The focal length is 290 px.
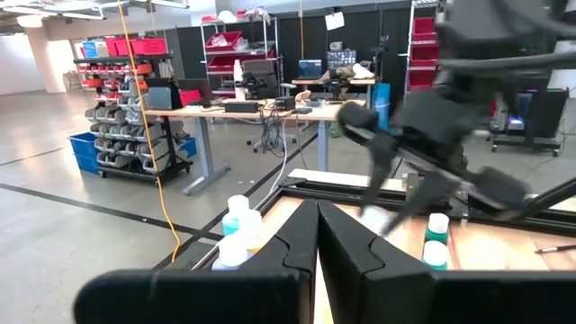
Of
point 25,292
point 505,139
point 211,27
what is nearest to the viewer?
point 25,292

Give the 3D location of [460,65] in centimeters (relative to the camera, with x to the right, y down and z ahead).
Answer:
(14.5, -8.5, 24.7)

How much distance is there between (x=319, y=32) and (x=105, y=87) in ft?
10.033

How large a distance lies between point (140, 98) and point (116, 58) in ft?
1.739

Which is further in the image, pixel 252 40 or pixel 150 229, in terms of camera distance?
pixel 252 40

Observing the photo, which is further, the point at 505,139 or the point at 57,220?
the point at 505,139

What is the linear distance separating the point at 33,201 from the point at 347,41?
4.259 meters

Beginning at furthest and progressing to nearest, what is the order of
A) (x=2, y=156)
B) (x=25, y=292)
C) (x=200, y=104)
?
(x=2, y=156) > (x=200, y=104) > (x=25, y=292)

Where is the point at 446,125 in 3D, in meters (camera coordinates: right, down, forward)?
(0.127, -0.032, 0.235)

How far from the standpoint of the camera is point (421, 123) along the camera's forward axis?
0.802 feet

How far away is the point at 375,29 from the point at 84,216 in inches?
164.86

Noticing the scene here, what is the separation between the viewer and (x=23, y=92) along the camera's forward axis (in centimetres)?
518.8

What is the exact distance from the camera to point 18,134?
480.8 centimetres

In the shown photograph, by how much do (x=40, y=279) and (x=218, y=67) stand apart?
160.93 inches

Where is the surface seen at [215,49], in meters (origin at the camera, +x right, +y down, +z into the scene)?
(-1.289, -1.993, 5.005)

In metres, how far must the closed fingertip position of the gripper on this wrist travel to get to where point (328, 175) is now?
0.758

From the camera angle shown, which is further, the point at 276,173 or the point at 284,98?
the point at 276,173

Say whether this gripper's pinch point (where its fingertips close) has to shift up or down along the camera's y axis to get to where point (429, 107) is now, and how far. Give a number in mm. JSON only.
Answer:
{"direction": "up", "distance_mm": 67}

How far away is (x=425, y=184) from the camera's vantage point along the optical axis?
0.893ft

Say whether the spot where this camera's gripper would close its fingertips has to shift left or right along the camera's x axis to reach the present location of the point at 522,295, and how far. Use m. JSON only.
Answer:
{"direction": "right", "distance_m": 0.018}

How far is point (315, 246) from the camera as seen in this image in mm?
74

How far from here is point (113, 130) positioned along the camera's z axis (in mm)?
2917

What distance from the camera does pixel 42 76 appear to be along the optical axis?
517.3 centimetres

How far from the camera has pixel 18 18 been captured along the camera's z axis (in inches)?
191.57

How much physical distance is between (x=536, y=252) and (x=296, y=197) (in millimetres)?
489

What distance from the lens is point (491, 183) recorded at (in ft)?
0.815

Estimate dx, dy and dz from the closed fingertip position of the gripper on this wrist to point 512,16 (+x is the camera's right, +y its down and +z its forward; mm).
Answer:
(155, -129, 105)
